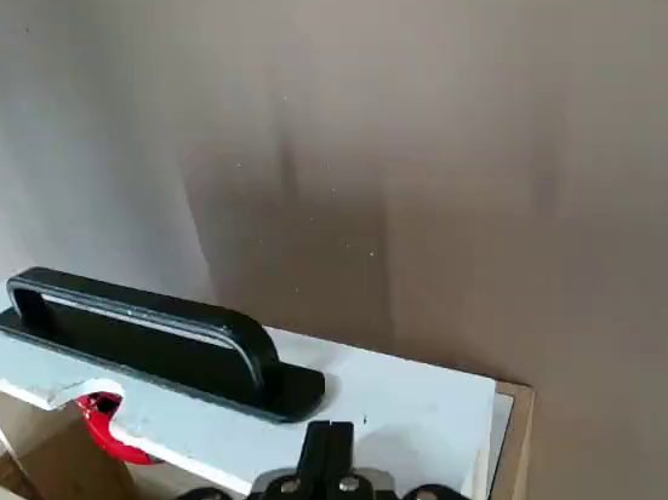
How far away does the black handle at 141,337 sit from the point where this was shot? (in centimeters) 22.1 cm.
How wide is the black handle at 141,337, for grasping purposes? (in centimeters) 3.7 cm.
